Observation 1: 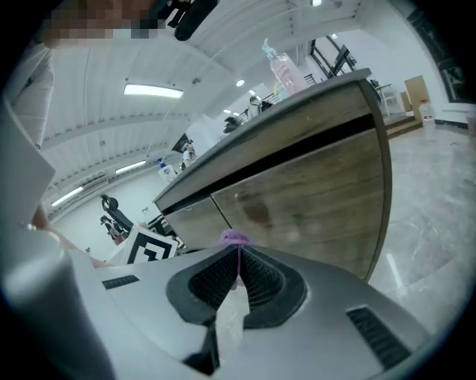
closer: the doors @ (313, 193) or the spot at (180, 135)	The doors @ (313, 193).
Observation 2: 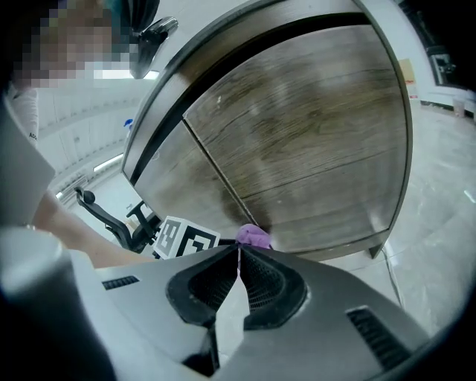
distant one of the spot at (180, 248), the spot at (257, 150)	The spot at (257, 150).
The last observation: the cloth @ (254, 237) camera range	0.24 m.
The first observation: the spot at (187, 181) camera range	0.31 m.
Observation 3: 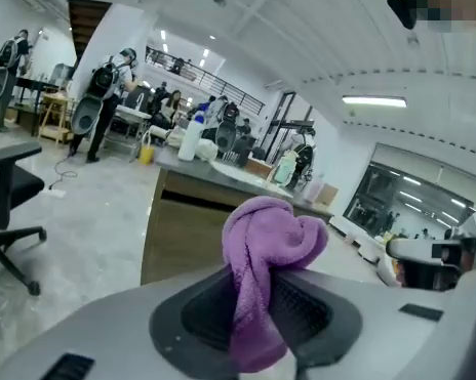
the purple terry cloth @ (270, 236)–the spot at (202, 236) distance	0.43 m.
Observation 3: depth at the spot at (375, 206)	3.07 m.
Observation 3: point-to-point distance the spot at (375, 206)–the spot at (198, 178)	4.44 m.
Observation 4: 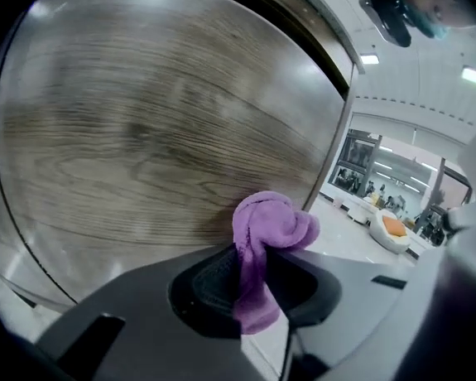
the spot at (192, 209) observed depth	0.10 m.
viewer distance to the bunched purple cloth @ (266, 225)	0.09 m.
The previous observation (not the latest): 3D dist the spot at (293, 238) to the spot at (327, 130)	5.47 m.
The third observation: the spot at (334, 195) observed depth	3.69 m.
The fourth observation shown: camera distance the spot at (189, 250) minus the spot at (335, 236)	-1.06 m.
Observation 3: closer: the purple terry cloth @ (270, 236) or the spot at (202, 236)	The purple terry cloth @ (270, 236).
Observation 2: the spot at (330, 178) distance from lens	0.16 m.
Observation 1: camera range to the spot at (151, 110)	1.96 m.
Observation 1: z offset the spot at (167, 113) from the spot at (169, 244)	2.11 m.
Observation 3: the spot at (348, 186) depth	3.60 m.
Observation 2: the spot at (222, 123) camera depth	0.16 m.
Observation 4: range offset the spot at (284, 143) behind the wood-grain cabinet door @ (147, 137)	0.04 m.
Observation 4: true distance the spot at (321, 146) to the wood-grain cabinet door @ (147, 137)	0.16 m.
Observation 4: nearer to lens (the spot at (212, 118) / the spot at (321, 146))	The spot at (212, 118).
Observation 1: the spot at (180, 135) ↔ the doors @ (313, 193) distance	4.66 m.
